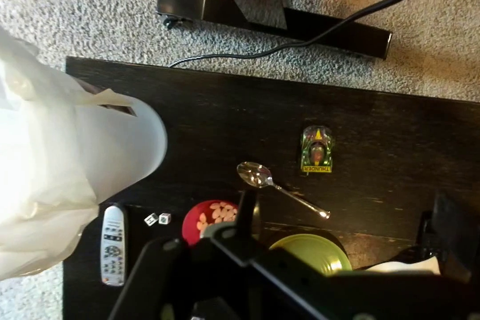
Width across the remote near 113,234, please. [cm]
4.9 centimeters
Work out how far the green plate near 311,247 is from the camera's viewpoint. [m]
0.627 meters
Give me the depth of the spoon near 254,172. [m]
0.597 meters
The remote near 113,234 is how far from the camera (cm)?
62.4 centimeters
